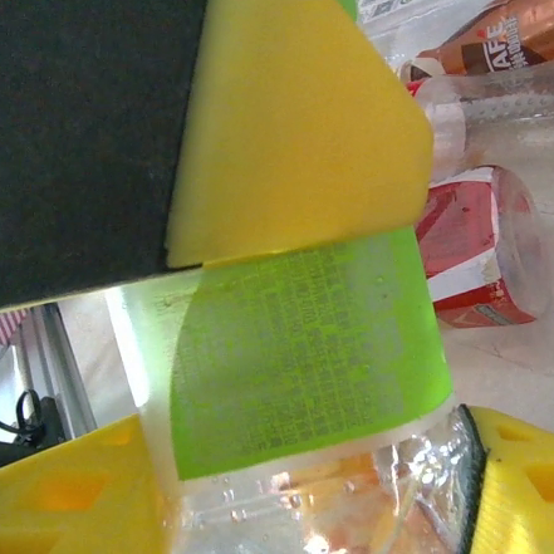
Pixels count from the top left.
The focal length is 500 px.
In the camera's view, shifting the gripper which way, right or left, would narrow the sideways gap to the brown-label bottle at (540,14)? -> right
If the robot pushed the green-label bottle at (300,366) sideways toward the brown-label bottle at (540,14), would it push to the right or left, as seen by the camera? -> right
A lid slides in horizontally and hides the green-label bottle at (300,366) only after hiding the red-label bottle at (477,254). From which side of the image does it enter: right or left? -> right
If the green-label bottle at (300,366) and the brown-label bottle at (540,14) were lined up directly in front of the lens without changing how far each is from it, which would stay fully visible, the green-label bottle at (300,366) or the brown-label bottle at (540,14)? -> the green-label bottle
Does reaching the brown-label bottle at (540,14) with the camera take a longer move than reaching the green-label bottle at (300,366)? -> yes
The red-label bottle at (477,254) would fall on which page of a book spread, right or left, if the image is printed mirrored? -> left
